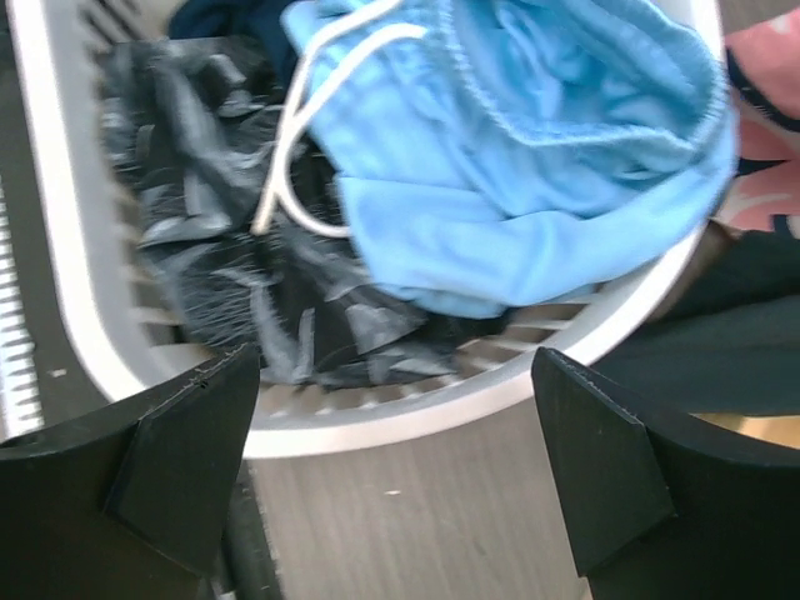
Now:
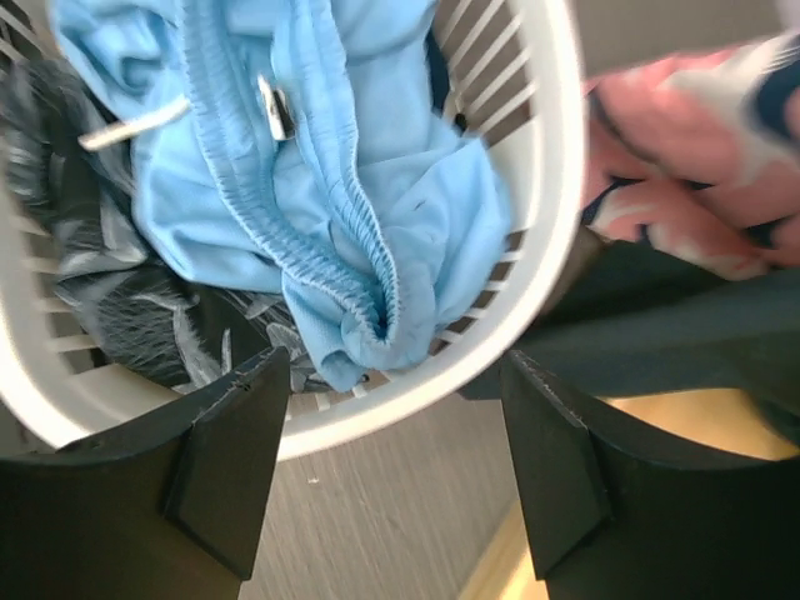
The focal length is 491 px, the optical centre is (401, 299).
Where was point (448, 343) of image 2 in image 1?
[554, 331]
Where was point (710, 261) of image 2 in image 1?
out of view
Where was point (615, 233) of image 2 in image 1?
[746, 224]
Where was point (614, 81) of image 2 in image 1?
[758, 30]
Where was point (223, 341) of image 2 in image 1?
[300, 323]
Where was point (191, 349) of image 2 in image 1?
[270, 329]
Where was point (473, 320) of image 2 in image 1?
[584, 307]
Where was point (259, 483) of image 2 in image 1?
on the gripper
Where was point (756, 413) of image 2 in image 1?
out of view
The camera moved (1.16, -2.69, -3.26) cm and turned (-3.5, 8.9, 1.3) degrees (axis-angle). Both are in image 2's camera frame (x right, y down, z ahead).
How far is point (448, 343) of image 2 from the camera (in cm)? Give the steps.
In image 1: (554, 331)
Lens distortion: small
Corrected for the turn = (554, 331) rotated by (3.5, -8.9, -1.3) degrees = (474, 298)
Parallax in y = 298 − 343 = -45 px
Pixels from centre = 298 − 299 = -1 px
Depth = (focal length × move down − pixels from centre × move ahead) / parallax = (491 × (-2.69) − (-1) × (-3.26)) / (-45) = (-1320.79 − 3.26) / (-45) = -1324.05 / (-45) = 29.4 cm
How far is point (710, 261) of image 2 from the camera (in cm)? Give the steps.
In image 1: out of view, so can't triangulate
Depth by eye ≈ 41.2 cm
